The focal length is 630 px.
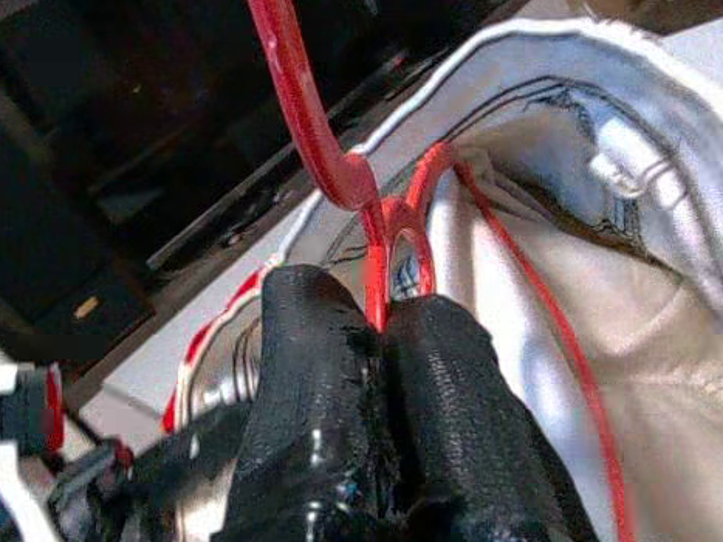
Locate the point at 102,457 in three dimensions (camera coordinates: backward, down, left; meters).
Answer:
(-0.281, 0.085, 0.118)

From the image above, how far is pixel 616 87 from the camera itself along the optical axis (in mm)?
150

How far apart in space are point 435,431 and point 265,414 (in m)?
0.02

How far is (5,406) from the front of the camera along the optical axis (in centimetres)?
27.5

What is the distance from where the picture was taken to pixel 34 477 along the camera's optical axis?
272 mm

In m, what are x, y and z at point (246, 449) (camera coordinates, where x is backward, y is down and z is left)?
(-0.064, 0.018, 0.012)

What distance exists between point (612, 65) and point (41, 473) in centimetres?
27.6

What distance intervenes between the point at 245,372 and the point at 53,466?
10.8 cm

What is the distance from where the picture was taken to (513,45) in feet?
0.53

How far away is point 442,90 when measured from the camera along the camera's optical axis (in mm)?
177

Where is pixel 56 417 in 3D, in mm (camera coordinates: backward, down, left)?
(-296, 71, 147)

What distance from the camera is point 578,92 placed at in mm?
162

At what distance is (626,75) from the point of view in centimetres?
14.6

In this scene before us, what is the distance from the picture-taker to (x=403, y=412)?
6.8cm

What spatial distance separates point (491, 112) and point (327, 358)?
0.443 feet

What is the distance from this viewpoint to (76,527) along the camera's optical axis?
266 millimetres

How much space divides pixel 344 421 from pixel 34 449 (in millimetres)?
275
